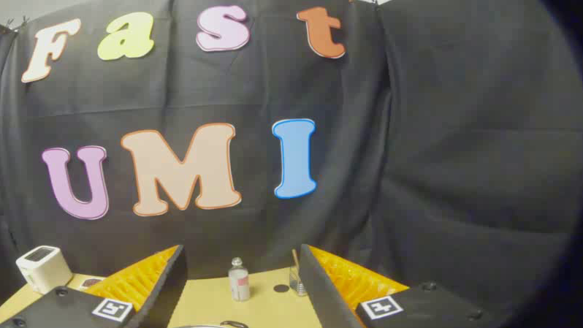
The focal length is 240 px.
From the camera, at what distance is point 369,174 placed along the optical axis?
1.078m

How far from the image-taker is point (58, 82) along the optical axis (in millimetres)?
521

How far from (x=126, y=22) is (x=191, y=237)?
1.060m

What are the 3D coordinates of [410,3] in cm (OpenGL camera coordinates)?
(64.6, 84.5, -76.3)

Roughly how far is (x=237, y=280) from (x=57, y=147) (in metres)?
0.883

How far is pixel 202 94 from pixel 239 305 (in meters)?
0.867

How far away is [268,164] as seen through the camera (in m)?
0.891

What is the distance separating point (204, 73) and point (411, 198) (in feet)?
3.389

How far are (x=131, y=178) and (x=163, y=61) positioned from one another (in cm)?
51.8

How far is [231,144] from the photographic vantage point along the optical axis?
2.720 ft

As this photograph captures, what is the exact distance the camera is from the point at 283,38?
2.858 feet

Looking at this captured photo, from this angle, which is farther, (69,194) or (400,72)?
(400,72)

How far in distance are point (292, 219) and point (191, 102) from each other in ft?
2.165

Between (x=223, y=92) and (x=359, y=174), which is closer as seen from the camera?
(x=223, y=92)

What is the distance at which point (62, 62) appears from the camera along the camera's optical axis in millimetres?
513

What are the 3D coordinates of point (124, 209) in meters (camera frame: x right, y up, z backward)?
(-0.602, -0.204, -0.686)

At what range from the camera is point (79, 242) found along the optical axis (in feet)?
1.974

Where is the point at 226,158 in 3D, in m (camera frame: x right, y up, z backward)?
(-0.233, 0.023, -0.823)

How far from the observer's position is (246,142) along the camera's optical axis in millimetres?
850

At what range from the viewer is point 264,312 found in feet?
2.016

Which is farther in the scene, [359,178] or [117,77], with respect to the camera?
[359,178]
